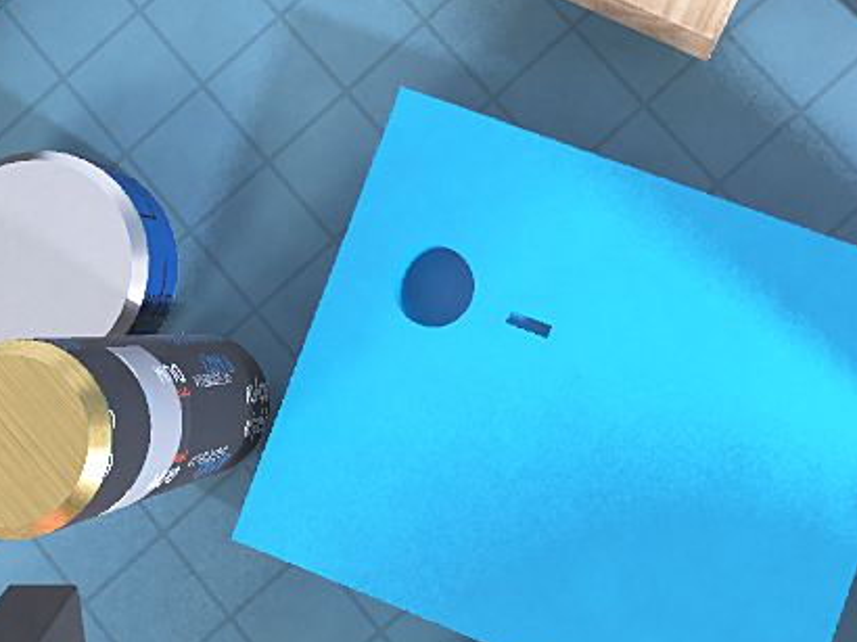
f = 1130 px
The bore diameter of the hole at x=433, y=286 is 2.9 centimetres.
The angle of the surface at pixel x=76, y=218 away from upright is 90°.
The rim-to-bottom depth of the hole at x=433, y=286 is 2.2 centimetres.
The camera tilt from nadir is 11°.
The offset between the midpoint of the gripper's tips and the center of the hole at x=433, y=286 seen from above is 8.2 centimetres.
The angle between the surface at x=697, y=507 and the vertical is 90°.
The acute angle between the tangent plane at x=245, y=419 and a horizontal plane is 90°.
